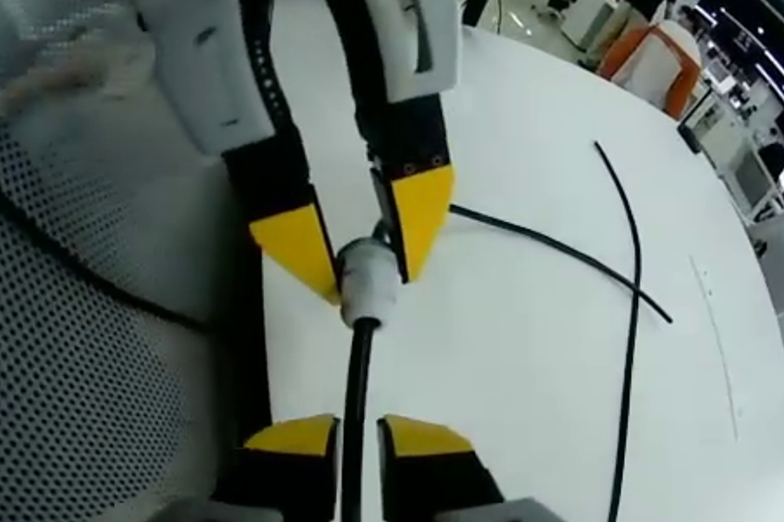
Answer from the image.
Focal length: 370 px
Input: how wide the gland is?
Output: ~20 millimeters
